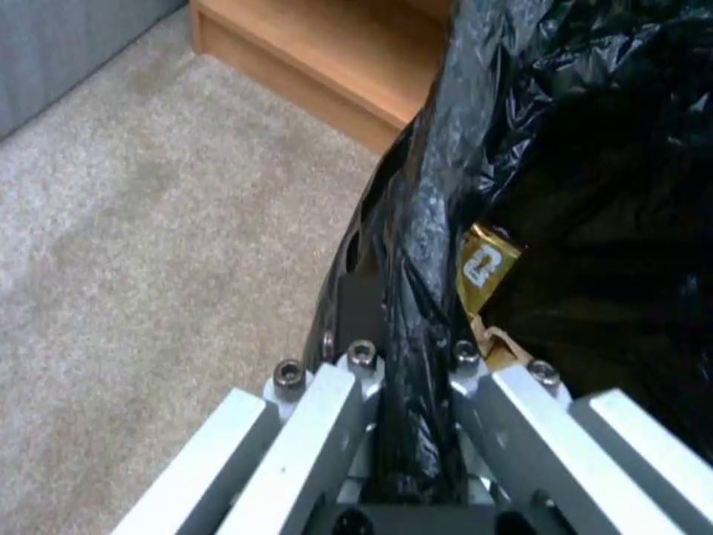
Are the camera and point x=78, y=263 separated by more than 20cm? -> Yep.
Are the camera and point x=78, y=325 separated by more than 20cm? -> Yep.
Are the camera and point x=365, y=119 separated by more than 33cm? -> Yep.
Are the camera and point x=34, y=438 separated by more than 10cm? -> Yep.
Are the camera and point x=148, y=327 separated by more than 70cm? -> Nope.
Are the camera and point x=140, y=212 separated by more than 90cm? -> Nope.
